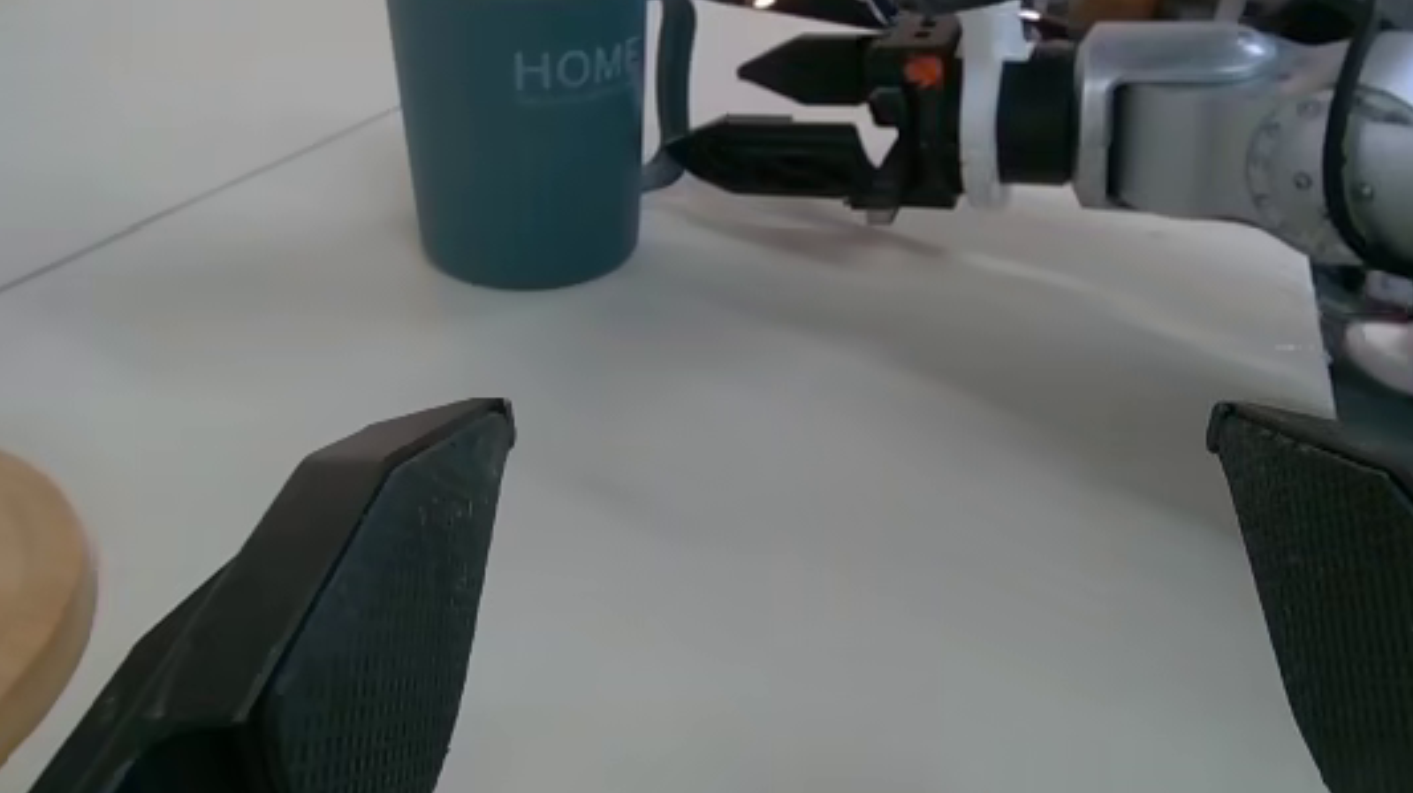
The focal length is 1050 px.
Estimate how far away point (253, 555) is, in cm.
6.8
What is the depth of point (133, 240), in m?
0.369
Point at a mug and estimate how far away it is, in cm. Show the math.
Pixel: (526, 112)
Edge pixels: (401, 112), (640, 112)
Apparent span = 640 - 401 = 239 px
Real span ~ 7.6 cm
Depth = focal length * real span / apparent span = 1050 * 7.6 / 239 = 33.4 cm
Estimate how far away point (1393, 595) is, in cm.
7.4
